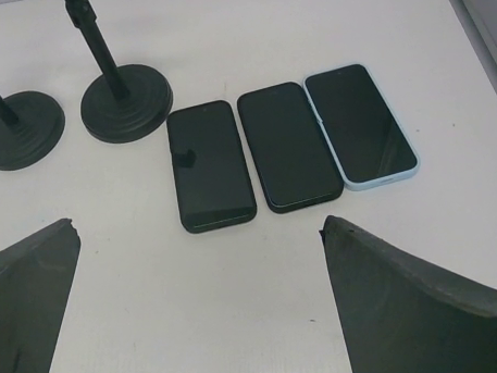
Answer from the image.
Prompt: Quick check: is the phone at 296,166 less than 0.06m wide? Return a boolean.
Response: false

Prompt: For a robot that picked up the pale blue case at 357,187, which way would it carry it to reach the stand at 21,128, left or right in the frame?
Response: left

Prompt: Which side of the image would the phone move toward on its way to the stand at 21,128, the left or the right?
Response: left

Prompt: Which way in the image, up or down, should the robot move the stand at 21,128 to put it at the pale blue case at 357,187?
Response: down

